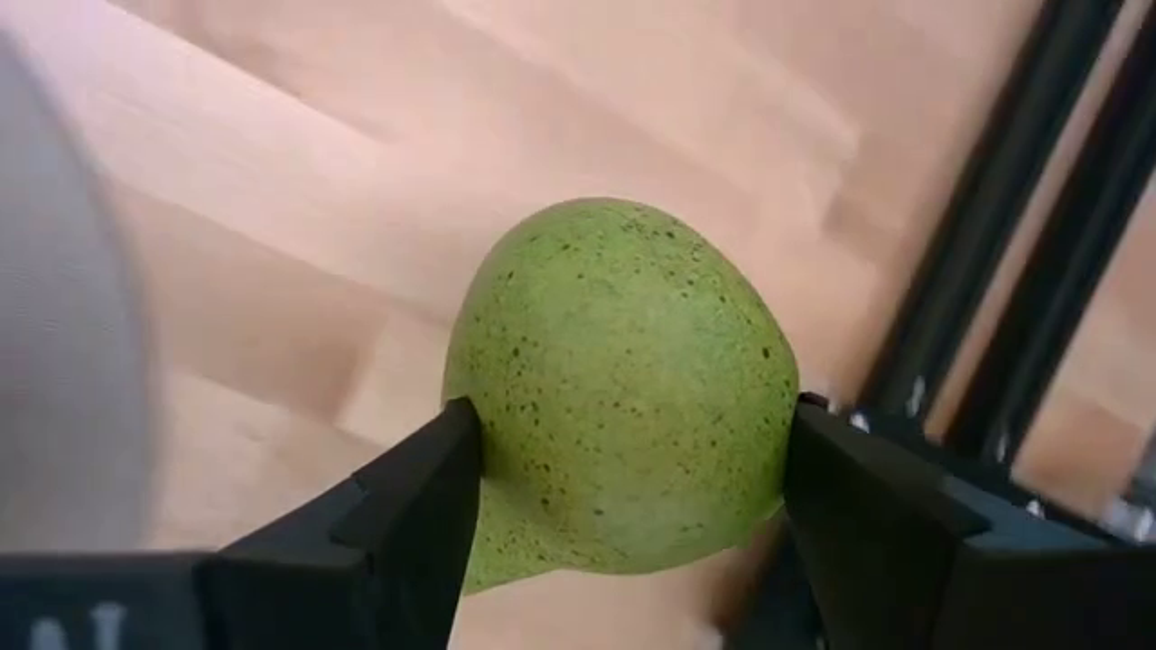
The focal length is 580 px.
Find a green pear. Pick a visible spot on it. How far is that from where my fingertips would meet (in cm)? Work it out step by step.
Where the fingertips would meet: pixel (638, 421), depth ≈ 10.9 cm
Green pear: pixel (622, 390), depth ≈ 8.9 cm
Ahead = object depth - fingertip depth = 8.9 - 10.9 = -2.0 cm
Right of the fingertips ≈ -0.4 cm
Down from the fingertips ≈ -0.8 cm
Total distance = √(ahead² + right² + down²) = √((-2.0)² + (-0.4)² + (-0.8)²) = 2.2 cm
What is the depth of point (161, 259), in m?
0.182
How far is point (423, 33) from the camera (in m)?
0.195
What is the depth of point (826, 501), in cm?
8.3
